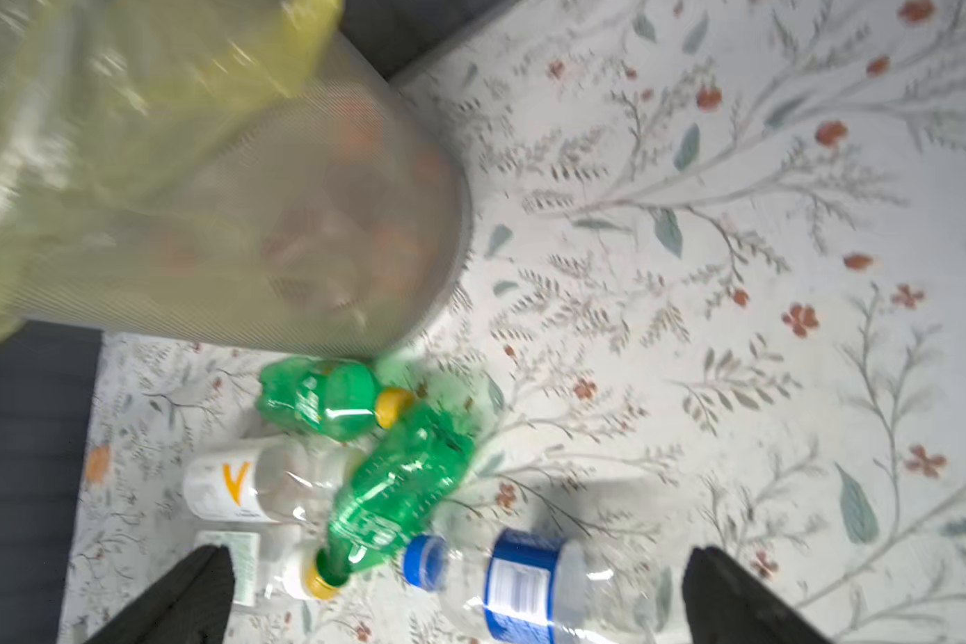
<question>To shift a zoomed-in viewing window from the orange cap seen at (393, 400) over to the blue-capped bottle seen at (564, 597), would the window move right or left?
(A) left (B) right</question>
<answer>B</answer>
<question>If detections are sorted by top-left-origin y in descending order, which comes first, the blue-capped bottle seen at (564, 597) or the orange cap seen at (393, 400)?
(A) the blue-capped bottle (B) the orange cap</question>
<answer>A</answer>
<question>In a depth visualization where nearer surfaces are drawn brighter, which would appear darker, the green bottle seen at (327, 397) or the blue-capped bottle seen at (564, 597)?
(A) the blue-capped bottle (B) the green bottle</question>
<answer>B</answer>
<question>If the wrist camera were aimed at the blue-capped bottle seen at (564, 597), which way should it pan to aim at the green bottle seen at (327, 397), right or left?
(A) right (B) left</question>
<answer>B</answer>
<question>Sliding the camera sideways to centre the green bottle seen at (327, 397), which way should it move, left or right?
(A) left (B) right</question>
<answer>A</answer>
